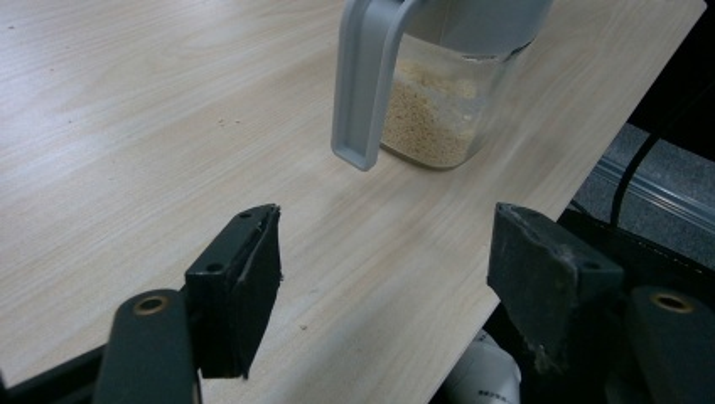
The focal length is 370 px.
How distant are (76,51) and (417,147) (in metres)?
0.238

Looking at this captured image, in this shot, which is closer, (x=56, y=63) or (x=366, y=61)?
(x=366, y=61)

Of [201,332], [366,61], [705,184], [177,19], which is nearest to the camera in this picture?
[201,332]

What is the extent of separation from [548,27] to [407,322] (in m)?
0.295

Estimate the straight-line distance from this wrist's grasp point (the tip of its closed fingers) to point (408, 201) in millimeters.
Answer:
71

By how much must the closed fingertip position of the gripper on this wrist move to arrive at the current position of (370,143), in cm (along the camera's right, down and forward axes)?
(-0.4, -3.2, 3.8)

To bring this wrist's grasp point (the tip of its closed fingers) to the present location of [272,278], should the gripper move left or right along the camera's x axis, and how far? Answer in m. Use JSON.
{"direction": "left", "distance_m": 0.031}

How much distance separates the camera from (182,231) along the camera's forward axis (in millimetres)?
163

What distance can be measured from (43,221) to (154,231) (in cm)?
5.0

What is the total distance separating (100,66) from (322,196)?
181 millimetres

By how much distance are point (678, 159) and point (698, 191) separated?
0.470 feet

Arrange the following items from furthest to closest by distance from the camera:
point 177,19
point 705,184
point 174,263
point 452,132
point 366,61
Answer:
point 705,184, point 177,19, point 452,132, point 174,263, point 366,61

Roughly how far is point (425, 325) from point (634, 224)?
1174mm

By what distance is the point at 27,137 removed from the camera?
192 millimetres

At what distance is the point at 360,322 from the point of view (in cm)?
14.3

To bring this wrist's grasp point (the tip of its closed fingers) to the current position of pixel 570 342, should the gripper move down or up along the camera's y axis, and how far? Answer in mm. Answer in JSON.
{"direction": "down", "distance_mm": 19}

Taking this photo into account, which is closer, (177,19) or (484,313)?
(484,313)

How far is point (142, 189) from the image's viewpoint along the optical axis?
17.6 cm

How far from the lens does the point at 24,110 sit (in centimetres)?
20.5

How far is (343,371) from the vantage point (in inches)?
5.16

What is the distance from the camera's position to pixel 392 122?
0.604 ft

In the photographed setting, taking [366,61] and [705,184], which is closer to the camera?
[366,61]

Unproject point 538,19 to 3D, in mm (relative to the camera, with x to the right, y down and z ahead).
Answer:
(75, -76, 150)

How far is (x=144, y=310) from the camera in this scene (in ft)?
0.214

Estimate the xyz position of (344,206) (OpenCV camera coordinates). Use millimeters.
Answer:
(-6, 2, 178)

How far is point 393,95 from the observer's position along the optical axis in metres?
0.172

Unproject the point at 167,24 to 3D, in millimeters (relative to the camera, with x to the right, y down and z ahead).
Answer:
(-143, -134, 273)
